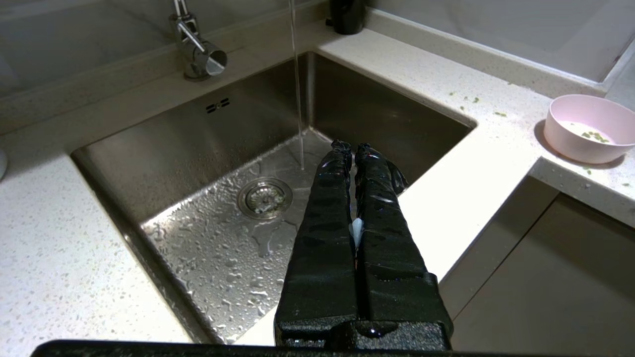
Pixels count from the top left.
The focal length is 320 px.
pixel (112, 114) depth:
554 millimeters
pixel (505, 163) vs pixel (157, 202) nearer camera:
Pixel (505, 163)
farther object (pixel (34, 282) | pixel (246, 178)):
Pixel (246, 178)
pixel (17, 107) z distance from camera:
510 millimeters
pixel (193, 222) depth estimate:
662 millimeters
